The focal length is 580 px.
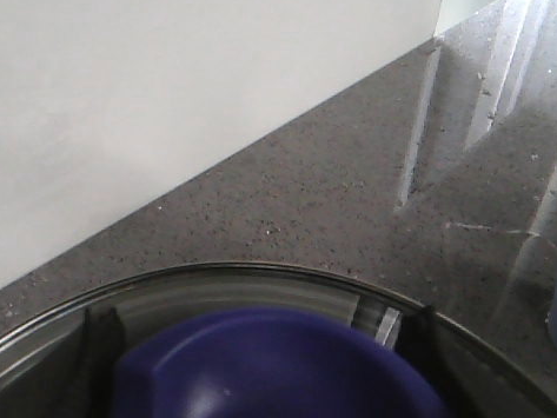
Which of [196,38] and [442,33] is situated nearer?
[196,38]

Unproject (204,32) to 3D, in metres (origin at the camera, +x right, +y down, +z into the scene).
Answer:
(-0.052, -0.124, 0.401)

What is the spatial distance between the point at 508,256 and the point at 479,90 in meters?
0.251

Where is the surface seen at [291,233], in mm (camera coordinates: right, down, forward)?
(9, 18, 427)

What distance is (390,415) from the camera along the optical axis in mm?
92

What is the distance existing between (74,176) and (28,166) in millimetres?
35

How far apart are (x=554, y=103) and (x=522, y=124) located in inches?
2.43

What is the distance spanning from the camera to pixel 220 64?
1.414ft

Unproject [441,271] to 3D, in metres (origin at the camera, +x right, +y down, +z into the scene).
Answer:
(0.111, 0.043, 0.405)

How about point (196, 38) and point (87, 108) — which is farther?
point (196, 38)

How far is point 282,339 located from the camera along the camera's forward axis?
0.102 m

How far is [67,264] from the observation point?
0.388m

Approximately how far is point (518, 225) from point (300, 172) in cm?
17.2

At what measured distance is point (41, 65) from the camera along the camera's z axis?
1.042 ft

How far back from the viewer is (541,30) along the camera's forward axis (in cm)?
73.7

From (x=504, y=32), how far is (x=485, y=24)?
0.095 ft

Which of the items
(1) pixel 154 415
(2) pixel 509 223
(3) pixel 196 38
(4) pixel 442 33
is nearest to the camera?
(1) pixel 154 415

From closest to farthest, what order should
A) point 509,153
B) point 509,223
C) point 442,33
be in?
point 509,223
point 509,153
point 442,33

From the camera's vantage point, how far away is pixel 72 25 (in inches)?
12.62

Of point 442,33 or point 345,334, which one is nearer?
point 345,334

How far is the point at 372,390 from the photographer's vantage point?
0.095 m

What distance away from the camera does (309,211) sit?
44.8 centimetres

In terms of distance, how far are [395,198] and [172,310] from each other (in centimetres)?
32.4
